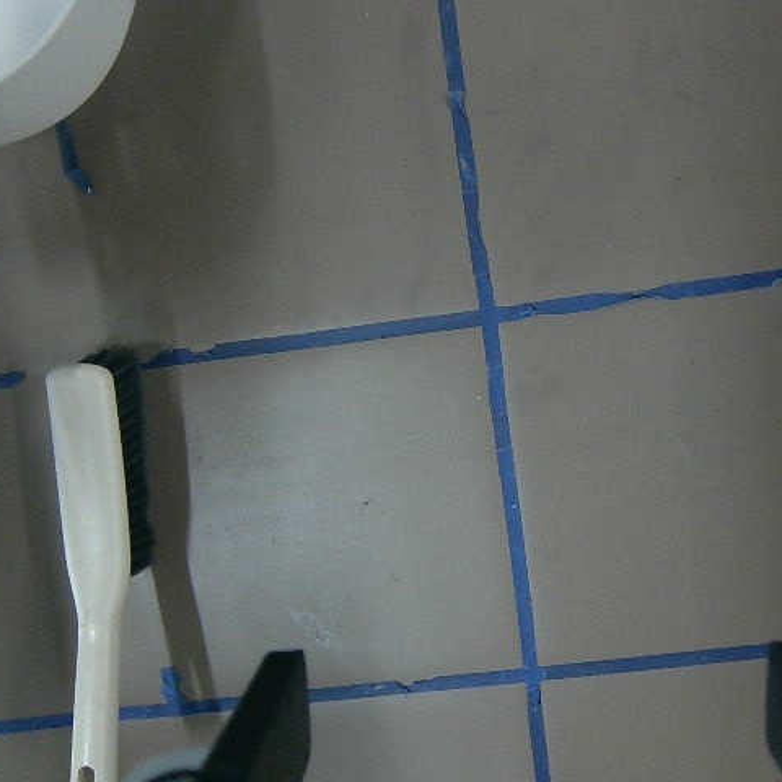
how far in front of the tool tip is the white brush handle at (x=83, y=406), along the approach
275 mm
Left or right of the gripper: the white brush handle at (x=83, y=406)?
left
